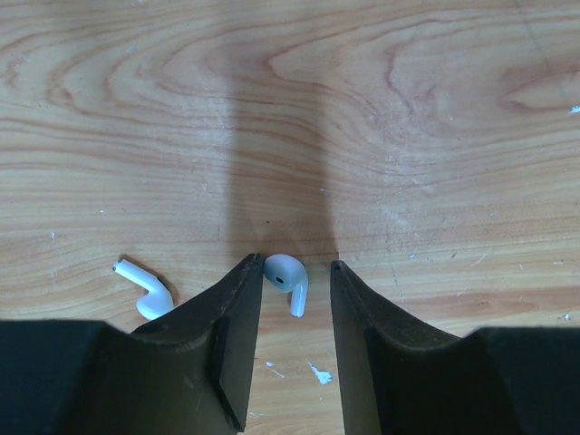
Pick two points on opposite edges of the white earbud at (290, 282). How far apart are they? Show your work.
Real size ≈ 1.3 cm
Opposite edges: (280, 290), (305, 272)
Size in pixels = sqrt((305 - 280)^2 + (290 - 272)^2) = 31 px
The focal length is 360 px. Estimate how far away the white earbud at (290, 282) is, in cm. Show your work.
Depth = focal length * real size / size in pixels = 360 * 1.3 / 31 = 15.1 cm
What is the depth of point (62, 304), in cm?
16.1
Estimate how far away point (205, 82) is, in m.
0.120
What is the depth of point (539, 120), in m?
0.125
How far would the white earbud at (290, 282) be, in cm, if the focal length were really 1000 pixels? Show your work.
Depth = focal length * real size / size in pixels = 1000 * 1.3 / 31 = 41.9 cm
